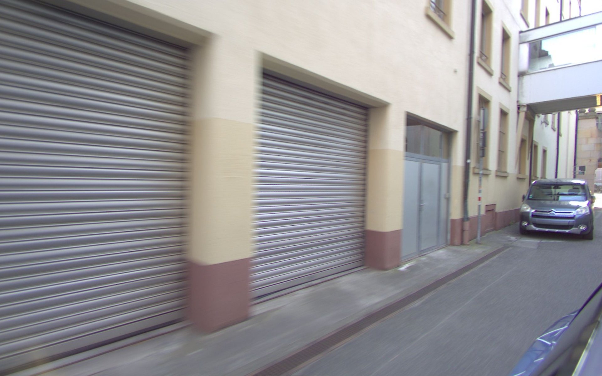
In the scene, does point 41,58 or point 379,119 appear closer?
point 41,58

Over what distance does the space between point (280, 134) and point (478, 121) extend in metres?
7.32

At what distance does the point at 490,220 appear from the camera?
10007mm

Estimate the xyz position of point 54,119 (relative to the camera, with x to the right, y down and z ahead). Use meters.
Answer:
(-1.97, -0.51, 2.52)

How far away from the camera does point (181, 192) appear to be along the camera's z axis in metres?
3.29

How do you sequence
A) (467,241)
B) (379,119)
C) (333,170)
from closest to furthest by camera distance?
(333,170) < (379,119) < (467,241)

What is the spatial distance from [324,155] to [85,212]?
3.17 metres

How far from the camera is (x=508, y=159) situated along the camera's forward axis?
36.4 feet

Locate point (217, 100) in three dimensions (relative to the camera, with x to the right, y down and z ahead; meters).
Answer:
(-0.80, -0.81, 3.11)

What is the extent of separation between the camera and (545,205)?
9213mm

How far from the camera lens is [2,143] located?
2.32m

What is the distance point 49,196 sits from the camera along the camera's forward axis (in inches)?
99.1

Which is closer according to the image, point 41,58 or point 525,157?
point 41,58

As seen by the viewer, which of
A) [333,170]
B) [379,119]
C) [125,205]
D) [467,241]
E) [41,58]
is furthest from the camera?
[467,241]

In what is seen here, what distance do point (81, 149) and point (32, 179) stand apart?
41cm

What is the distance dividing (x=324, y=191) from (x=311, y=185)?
32 centimetres

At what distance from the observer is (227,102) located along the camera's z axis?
318 centimetres

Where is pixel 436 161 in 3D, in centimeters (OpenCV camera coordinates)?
(328, -52, 731)

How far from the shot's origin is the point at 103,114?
9.15 feet

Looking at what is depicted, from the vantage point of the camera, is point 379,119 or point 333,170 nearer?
point 333,170

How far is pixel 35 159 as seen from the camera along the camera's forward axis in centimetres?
245

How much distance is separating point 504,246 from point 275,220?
22.2ft

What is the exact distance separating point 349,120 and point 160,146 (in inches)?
126
